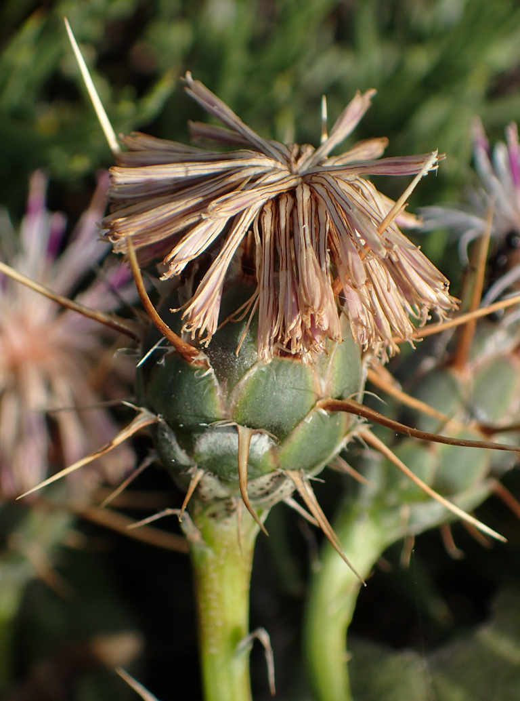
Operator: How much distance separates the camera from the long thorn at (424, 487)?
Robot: Approximately 7 centimeters.
